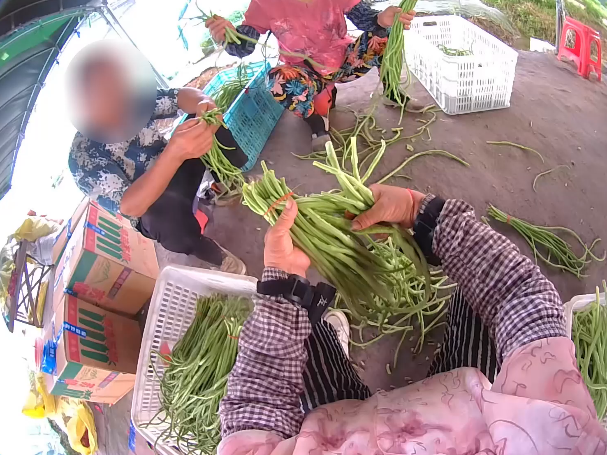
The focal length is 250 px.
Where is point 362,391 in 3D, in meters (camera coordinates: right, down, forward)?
(0.105, 0.297, 0.379)

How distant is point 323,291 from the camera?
0.365m

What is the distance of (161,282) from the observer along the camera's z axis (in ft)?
2.245

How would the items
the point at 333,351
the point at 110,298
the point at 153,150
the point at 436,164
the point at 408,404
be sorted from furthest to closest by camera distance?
1. the point at 110,298
2. the point at 436,164
3. the point at 153,150
4. the point at 333,351
5. the point at 408,404

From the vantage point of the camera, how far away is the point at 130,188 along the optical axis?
58.9cm

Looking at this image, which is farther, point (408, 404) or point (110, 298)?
point (110, 298)

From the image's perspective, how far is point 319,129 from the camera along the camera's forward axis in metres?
1.097

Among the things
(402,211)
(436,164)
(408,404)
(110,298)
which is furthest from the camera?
(110,298)

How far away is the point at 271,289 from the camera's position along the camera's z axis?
334 mm

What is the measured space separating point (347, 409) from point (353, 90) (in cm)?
139.3

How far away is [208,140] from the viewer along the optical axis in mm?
566

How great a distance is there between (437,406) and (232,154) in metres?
0.939

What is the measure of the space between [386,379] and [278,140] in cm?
113.3

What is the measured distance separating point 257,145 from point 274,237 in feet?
3.298

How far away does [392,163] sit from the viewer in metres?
0.928

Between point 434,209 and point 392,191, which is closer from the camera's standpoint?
point 434,209

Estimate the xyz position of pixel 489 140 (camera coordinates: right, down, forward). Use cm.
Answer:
(76.8, -36.8, 79.8)

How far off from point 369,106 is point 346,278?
3.401 ft

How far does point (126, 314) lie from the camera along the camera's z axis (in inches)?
39.91

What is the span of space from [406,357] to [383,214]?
0.503 m

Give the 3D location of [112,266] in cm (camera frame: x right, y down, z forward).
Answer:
(-86.5, 17.1, 89.1)

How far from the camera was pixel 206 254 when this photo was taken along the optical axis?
834 mm

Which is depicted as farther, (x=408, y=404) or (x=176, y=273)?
(x=176, y=273)
